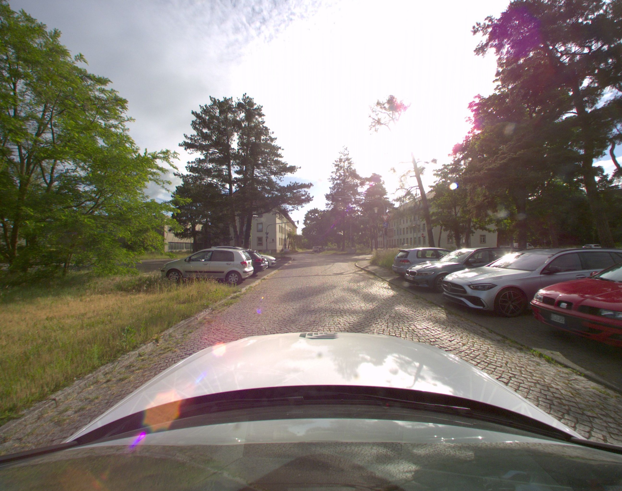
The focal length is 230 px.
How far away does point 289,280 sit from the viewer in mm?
10999

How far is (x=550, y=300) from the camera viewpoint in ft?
12.8

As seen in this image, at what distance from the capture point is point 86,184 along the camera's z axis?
9.44m

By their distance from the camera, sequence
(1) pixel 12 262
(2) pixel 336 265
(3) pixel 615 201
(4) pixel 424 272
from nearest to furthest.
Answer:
1. (4) pixel 424 272
2. (1) pixel 12 262
3. (3) pixel 615 201
4. (2) pixel 336 265

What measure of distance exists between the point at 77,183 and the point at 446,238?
65.4m

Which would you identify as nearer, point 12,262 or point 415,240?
point 12,262

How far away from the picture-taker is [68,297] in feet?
21.9

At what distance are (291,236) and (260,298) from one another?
7073cm

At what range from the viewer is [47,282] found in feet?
25.0

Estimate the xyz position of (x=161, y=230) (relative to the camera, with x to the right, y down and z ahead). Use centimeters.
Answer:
(-661, -57, 1001)

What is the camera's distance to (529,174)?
9.96 m

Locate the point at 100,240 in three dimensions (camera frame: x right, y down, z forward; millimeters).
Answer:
(-7177, -119, 7769)

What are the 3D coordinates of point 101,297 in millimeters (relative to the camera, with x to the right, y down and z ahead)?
(-6401, 1578, 6961)

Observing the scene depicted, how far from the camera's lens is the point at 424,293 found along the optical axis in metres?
7.92

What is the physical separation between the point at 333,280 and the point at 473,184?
8.73m

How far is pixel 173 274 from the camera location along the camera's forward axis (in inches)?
381

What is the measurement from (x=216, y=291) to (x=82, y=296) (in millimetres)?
4152

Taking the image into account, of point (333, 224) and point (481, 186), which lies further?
point (333, 224)

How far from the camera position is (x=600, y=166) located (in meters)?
9.72

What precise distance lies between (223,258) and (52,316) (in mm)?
5147

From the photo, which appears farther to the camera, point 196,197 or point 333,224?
point 333,224

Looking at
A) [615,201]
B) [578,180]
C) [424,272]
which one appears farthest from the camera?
[615,201]

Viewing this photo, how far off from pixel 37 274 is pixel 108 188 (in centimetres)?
524
